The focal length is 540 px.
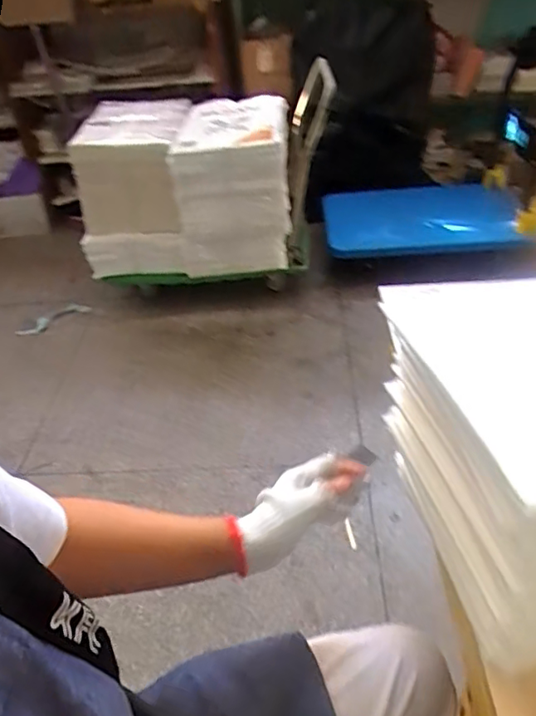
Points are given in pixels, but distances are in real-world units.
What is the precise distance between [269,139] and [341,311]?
728 millimetres

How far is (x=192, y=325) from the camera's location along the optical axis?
6.858 ft

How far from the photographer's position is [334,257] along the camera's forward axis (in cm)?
216.9

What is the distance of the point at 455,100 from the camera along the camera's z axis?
2.06 m

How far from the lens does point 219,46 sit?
1953mm

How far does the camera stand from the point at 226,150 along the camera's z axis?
1.60m

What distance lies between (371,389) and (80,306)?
1158 mm

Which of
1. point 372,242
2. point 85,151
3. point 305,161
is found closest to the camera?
point 85,151

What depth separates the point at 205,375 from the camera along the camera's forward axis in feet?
6.38

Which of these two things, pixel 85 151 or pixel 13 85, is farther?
pixel 13 85

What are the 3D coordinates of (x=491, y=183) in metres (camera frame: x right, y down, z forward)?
(0.917, -0.713, 2.231)

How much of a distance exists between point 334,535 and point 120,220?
45.81 inches

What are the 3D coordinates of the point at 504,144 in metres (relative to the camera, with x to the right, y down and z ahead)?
(0.873, -0.790, 2.010)

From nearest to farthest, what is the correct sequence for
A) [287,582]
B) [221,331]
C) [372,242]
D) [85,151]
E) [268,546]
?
[268,546] → [287,582] → [85,151] → [221,331] → [372,242]

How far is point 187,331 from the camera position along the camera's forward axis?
208.2 centimetres

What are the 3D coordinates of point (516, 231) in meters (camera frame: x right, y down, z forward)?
(0.930, -0.473, 2.035)

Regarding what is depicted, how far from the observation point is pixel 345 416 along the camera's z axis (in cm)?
167.8

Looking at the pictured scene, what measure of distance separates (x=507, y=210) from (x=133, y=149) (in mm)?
1369

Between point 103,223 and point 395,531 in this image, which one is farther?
point 103,223

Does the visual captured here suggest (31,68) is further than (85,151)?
Yes

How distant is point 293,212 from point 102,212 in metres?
0.67

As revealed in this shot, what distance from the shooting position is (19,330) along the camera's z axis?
6.837ft

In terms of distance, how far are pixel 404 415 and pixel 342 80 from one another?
204.8 centimetres
